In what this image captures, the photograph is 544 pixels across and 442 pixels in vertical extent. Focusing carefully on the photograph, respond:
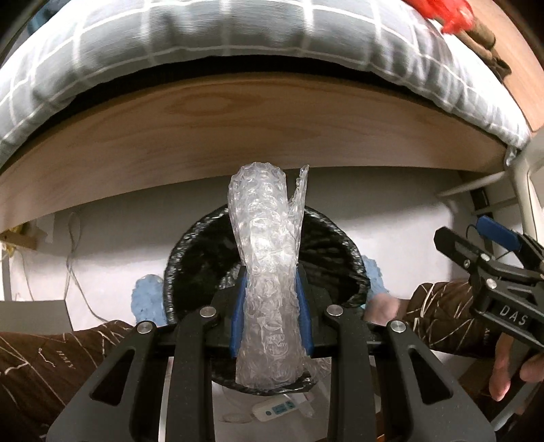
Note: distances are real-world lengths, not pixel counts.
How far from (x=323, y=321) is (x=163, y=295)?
236 mm

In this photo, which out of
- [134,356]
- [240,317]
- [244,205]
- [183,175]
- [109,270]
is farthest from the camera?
[109,270]

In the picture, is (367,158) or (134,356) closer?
(134,356)

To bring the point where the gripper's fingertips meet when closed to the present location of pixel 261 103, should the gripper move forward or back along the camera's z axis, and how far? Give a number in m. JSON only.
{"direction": "forward", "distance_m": 0.035}

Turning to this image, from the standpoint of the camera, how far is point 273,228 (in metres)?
0.12

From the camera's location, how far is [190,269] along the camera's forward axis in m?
0.28

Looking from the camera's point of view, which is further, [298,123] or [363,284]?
[363,284]

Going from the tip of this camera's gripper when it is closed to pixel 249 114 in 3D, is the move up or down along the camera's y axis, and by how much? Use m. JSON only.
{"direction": "up", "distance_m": 0.137}

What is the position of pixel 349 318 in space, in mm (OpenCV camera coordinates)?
(31, 37, 71)

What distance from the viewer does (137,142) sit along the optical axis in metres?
0.17

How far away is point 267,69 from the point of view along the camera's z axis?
134 mm

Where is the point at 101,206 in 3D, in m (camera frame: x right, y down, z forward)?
(-0.507, -0.050, 0.480)

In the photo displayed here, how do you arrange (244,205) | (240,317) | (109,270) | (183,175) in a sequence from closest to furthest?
1. (240,317)
2. (244,205)
3. (183,175)
4. (109,270)

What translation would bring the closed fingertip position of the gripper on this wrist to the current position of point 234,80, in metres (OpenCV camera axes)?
(-0.027, -0.146, 0.004)

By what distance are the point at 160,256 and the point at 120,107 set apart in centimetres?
43.1

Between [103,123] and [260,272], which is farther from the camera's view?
[103,123]

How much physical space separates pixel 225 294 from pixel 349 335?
0.06m

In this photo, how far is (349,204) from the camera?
581 mm

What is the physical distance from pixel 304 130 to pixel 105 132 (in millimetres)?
210

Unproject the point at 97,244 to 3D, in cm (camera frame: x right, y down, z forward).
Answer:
(-50.7, 6.3, 45.6)

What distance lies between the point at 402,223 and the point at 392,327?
668 mm

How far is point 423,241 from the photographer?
60.3 centimetres

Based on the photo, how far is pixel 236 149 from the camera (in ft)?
0.76

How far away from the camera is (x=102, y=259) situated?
17.76 inches

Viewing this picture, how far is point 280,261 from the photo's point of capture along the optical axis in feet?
0.35

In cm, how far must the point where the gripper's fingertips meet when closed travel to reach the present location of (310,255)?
24.7

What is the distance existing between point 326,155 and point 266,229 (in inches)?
8.15
